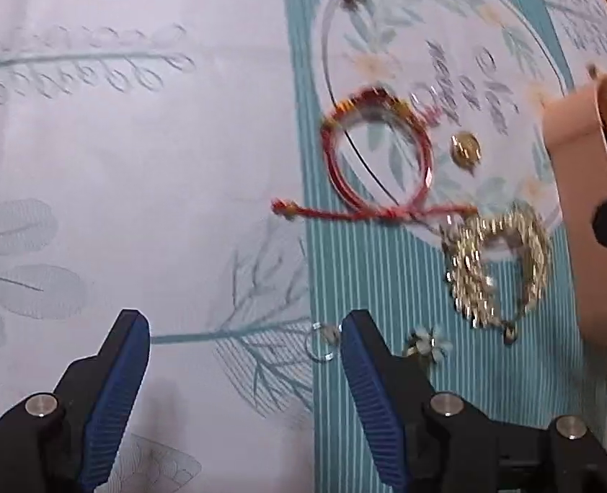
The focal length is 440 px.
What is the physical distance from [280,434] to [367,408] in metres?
0.098

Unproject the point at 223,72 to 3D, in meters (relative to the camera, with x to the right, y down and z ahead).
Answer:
(-0.036, -0.081, 0.194)

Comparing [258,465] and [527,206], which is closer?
[258,465]

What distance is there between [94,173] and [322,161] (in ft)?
0.337

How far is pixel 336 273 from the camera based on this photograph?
200 mm

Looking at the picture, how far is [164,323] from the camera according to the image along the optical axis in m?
0.174

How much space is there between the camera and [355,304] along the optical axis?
20.1 centimetres

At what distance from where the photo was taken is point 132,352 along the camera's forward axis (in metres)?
0.105

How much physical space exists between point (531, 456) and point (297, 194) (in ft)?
0.490

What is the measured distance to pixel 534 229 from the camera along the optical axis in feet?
0.736

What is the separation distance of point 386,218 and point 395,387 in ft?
0.420

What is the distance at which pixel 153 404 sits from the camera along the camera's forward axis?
169 millimetres

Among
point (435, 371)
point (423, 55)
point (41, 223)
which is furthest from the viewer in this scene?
point (423, 55)

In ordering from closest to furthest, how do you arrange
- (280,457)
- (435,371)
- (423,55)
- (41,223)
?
(41,223) < (280,457) < (435,371) < (423,55)

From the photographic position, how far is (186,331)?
177 mm

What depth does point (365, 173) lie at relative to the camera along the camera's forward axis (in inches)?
8.28

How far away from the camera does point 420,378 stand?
3.73 inches

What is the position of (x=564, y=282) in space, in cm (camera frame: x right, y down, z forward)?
(16.7, 2.7, 24.9)

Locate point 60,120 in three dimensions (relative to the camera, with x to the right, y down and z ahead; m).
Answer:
(-0.105, -0.054, 0.168)

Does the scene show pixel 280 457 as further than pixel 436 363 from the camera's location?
No

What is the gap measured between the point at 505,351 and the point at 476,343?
24 millimetres

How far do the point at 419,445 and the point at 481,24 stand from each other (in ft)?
0.895

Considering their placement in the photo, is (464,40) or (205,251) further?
(464,40)
